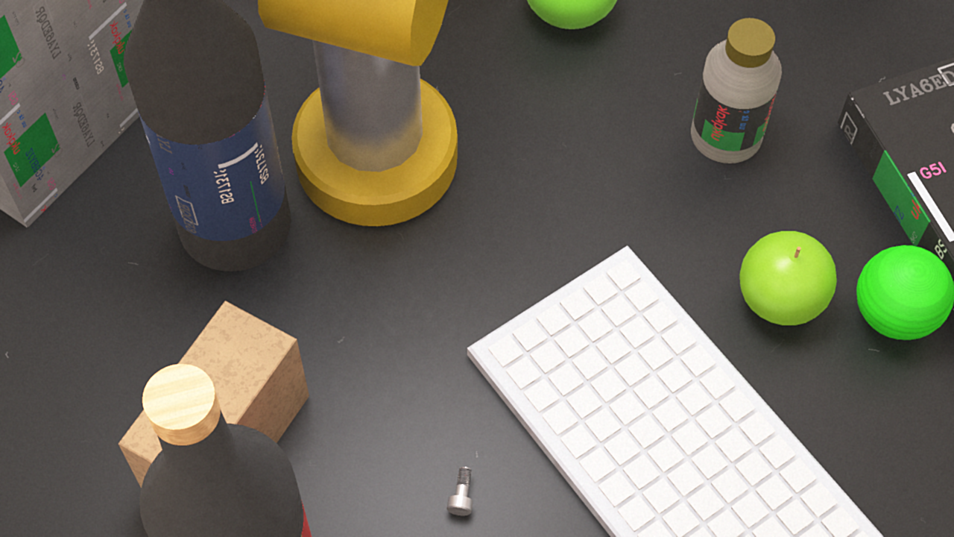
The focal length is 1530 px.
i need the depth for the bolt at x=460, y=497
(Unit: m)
Roughly 0.920 m from the viewpoint.
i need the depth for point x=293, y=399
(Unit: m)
Roughly 0.943 m from the viewpoint.
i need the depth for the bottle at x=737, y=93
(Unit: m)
Roughly 0.990 m from the viewpoint.
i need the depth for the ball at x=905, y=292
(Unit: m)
Roughly 0.944 m from the viewpoint.
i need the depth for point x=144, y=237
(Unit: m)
Roughly 1.026 m from the viewpoint.
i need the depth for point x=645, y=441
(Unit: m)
Roughly 0.937 m from the viewpoint.
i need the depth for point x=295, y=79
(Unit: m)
That's 1.091 m.
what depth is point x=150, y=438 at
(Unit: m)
0.867 m, roughly.
